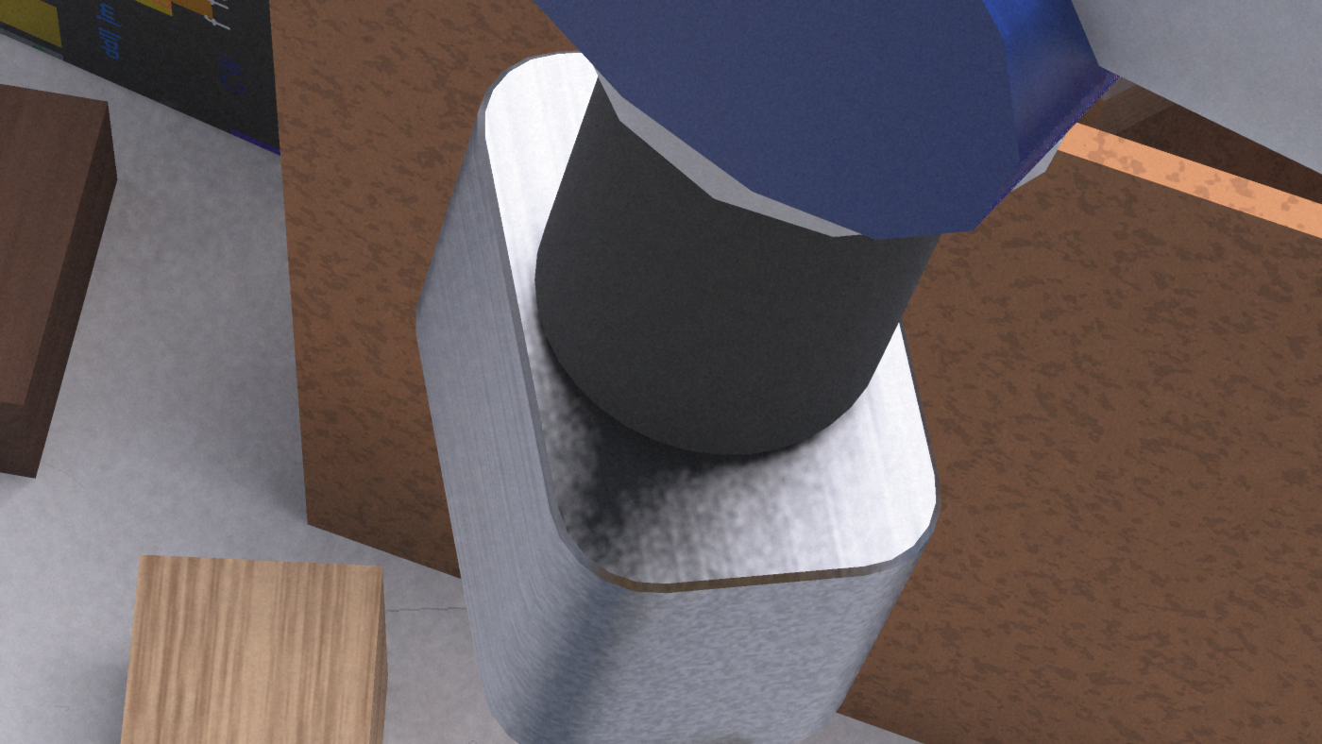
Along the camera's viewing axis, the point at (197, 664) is 0.98 meters out.
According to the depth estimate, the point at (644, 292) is 0.68 meters from the camera.
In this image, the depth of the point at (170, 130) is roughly 1.09 meters.
